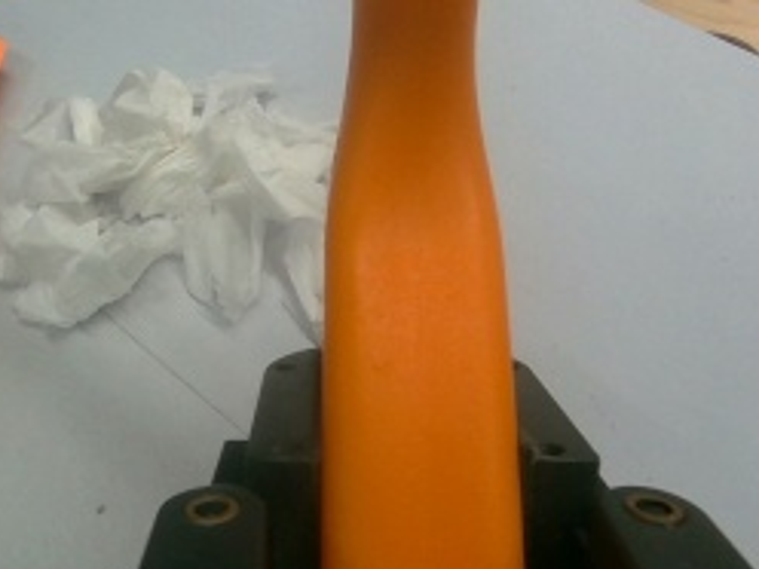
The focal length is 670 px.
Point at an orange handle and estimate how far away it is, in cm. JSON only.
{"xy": [420, 533], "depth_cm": 7.3}
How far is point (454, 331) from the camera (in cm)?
8.0
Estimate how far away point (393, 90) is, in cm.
9.0
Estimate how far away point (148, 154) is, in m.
0.24
